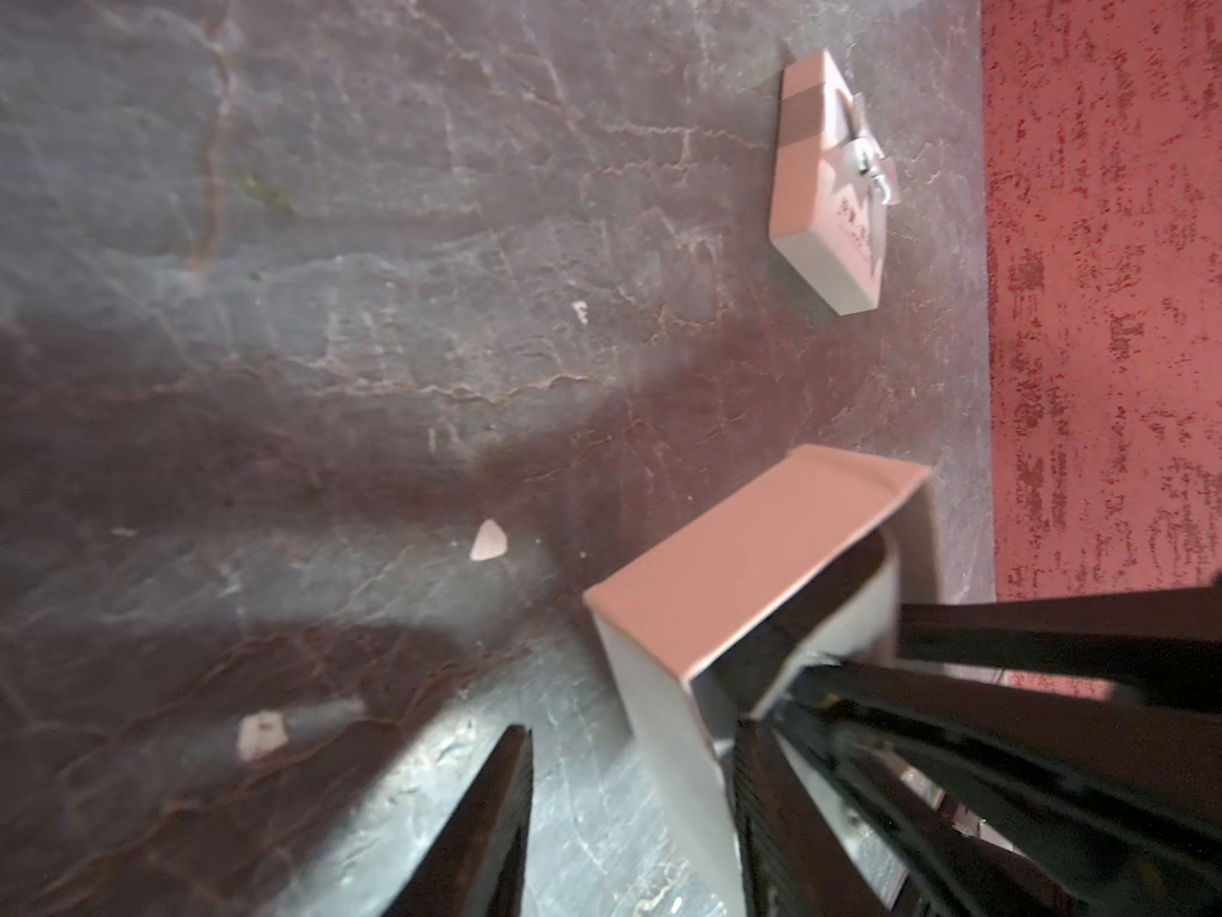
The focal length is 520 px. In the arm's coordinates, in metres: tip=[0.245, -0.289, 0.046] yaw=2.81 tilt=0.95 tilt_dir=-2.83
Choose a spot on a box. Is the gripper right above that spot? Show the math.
Box: at (835, 513)
Where the gripper would land: (519, 694)
Gap right in the image ≈ 0.036 m
Gap up in the image ≈ 0.039 m
Image right, in the arm's axes = (cos(yaw), sin(yaw)) = (cos(2.81), sin(2.81)) = (-0.946, 0.326)
Image up, in the arm's axes = (-sin(yaw), cos(yaw)) = (-0.326, -0.946)
Move = gap right × image right + gap up × image up = 0.036 × (-0.946, 0.326) + 0.039 × (-0.326, -0.946) = (-0.047, -0.025) m
New position = tip + move = (0.245, -0.289) + (-0.047, -0.025) = (0.198, -0.314) m
Length of the move = √((-0.047)² + (-0.025)²) = 0.053 m
Lined up (within 0.02 m)? 0.053 ≥ 0.02, so no
